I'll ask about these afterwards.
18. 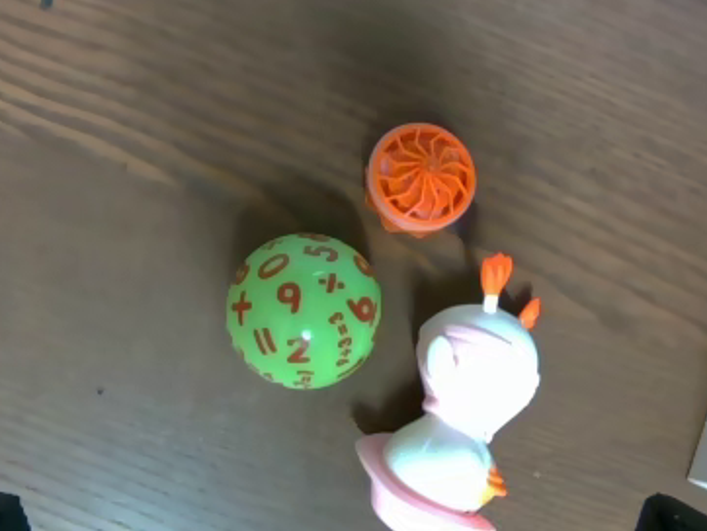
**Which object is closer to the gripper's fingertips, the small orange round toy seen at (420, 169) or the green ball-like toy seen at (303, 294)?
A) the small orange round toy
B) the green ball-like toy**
B

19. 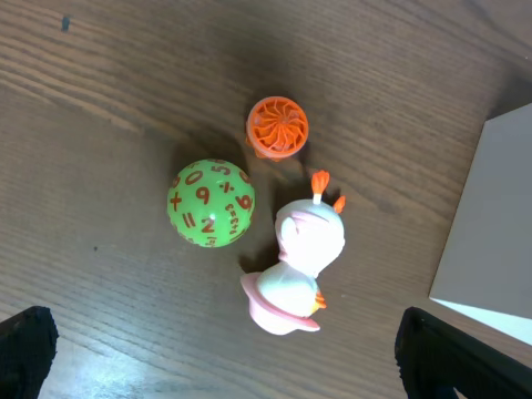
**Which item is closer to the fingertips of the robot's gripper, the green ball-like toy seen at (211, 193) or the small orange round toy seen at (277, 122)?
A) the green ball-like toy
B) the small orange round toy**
A

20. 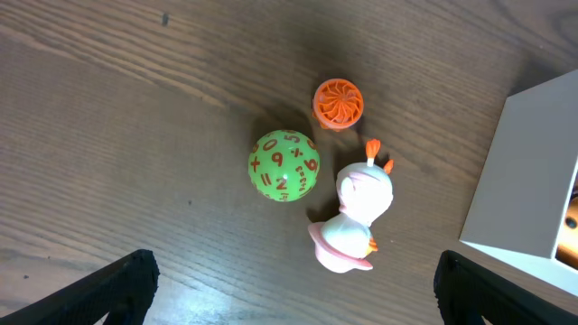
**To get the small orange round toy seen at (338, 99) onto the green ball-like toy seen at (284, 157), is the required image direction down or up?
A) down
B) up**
A

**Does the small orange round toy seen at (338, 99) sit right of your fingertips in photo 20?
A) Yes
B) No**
A

